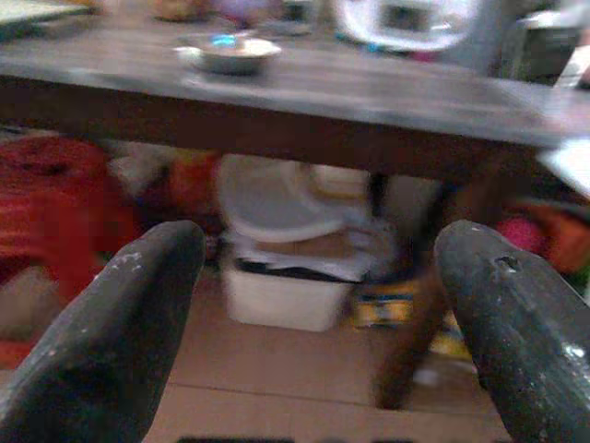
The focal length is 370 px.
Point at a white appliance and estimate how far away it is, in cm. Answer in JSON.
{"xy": [398, 25], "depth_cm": 75.4}
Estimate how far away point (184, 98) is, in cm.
43.8
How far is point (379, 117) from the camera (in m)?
0.45
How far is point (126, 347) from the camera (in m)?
0.06
